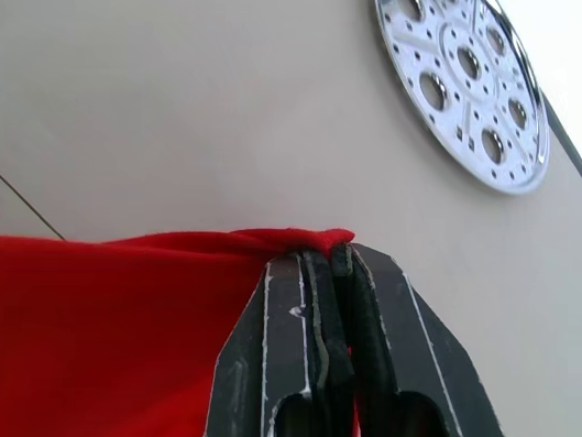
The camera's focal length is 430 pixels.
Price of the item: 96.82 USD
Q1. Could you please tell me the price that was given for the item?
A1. 96.82 USD

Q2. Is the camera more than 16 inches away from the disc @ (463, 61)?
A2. no

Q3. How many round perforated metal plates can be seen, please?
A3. Just one.

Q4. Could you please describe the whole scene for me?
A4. A dark gripper with worn edges is pinching the edge of a bright red cloth over a plain, pale surface. In the upper right lies a round, shiny metal plate with large and small holes in it.

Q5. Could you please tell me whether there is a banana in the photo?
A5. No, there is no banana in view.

